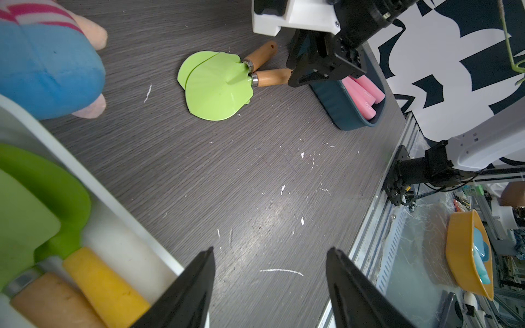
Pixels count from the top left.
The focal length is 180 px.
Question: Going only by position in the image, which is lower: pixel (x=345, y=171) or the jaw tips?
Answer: The jaw tips.

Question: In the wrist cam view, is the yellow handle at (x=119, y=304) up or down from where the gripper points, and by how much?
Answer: 6.2 centimeters down.

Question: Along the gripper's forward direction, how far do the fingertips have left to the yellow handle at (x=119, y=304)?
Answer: 1.2 centimeters.

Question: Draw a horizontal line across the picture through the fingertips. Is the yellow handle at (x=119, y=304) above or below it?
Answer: Below.

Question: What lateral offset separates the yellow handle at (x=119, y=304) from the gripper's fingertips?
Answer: 10.8 centimeters to the left.

